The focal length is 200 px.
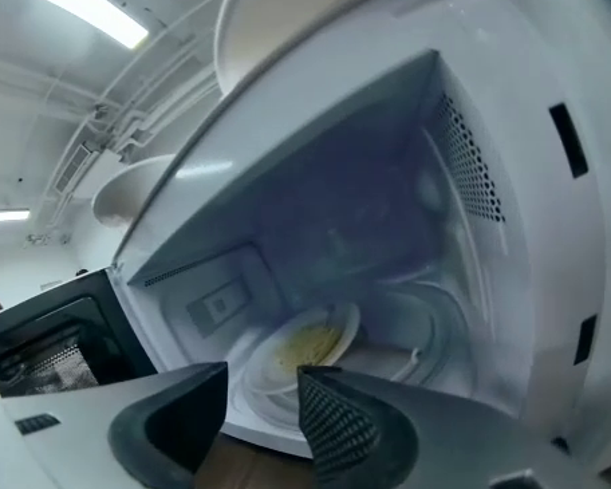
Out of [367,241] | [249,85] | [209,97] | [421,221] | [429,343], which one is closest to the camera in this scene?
[249,85]

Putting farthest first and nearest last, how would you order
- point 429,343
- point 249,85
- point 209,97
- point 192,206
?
point 209,97 > point 429,343 > point 192,206 > point 249,85

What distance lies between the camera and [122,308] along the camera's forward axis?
0.149m

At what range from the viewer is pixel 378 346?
18.2cm

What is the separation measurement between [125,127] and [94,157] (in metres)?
0.501

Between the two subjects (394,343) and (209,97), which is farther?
(209,97)

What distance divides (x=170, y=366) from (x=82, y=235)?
13.778 feet

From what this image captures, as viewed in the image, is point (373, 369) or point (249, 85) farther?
point (373, 369)

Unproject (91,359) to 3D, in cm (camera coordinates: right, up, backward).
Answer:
(-20.3, -11.0, -10.8)

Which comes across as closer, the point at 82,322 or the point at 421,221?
the point at 82,322

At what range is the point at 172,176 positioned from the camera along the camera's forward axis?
0.306 feet

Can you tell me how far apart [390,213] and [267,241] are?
0.215 meters

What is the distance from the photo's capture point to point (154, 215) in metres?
0.107

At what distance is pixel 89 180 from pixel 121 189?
3046 millimetres

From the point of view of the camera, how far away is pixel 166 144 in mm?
2073

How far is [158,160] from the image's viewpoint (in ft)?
0.317

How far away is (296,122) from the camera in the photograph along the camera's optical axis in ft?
0.226

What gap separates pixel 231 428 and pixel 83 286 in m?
0.211

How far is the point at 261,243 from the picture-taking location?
377 millimetres

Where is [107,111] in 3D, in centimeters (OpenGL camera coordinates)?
(-193.0, 147.9, -128.8)

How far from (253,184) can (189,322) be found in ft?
0.705

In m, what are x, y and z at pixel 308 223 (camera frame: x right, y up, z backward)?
(0.006, 0.036, -0.339)

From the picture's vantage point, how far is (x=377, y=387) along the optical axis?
64 millimetres
